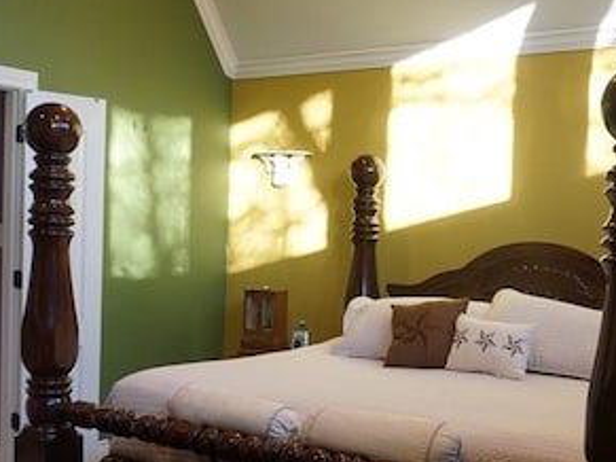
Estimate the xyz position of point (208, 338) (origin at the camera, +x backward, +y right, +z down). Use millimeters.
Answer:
(-5392, -641, 692)

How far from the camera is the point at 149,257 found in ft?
16.3

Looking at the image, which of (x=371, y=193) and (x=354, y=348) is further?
(x=371, y=193)

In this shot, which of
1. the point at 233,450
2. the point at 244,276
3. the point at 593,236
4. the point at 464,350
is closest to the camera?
the point at 233,450

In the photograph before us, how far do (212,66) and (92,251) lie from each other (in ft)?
5.07

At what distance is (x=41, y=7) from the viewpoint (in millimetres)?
4329

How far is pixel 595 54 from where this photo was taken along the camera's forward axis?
13.8 ft

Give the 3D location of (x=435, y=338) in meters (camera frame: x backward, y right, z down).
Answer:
(-3.59, 0.55, 0.46)

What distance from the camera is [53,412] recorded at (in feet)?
9.27

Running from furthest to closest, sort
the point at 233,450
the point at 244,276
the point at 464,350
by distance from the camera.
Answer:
the point at 244,276
the point at 464,350
the point at 233,450

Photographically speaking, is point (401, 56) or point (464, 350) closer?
point (464, 350)

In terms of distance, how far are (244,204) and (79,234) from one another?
50.5 inches

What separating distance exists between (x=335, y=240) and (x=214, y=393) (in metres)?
2.58

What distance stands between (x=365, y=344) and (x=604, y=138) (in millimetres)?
1608

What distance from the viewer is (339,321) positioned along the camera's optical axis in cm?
506

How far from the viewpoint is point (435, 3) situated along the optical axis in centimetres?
454

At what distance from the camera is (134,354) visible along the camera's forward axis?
4.88 metres

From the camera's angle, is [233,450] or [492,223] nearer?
[233,450]

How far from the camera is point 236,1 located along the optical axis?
17.0 feet

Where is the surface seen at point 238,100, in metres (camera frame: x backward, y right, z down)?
(-5.51, -0.45, -0.83)

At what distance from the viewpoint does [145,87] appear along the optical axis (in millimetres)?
4908

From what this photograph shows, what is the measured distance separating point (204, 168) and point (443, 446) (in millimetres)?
3474

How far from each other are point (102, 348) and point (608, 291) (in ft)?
11.2
